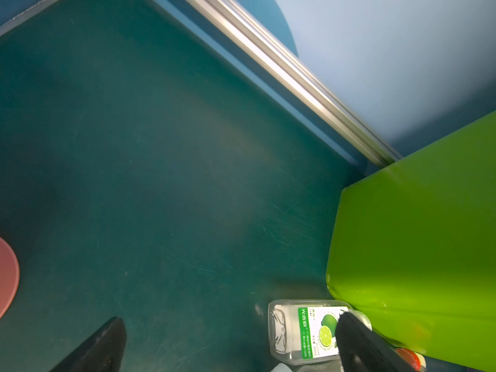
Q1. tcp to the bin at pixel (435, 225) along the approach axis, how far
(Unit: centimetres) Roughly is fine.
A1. 14 cm

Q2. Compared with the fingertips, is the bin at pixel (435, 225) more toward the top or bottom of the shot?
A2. Top

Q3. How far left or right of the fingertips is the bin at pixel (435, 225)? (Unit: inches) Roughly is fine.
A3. Right: 10 in

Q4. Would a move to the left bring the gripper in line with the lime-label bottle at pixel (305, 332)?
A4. No

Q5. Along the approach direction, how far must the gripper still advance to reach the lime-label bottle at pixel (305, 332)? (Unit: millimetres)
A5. 95 mm

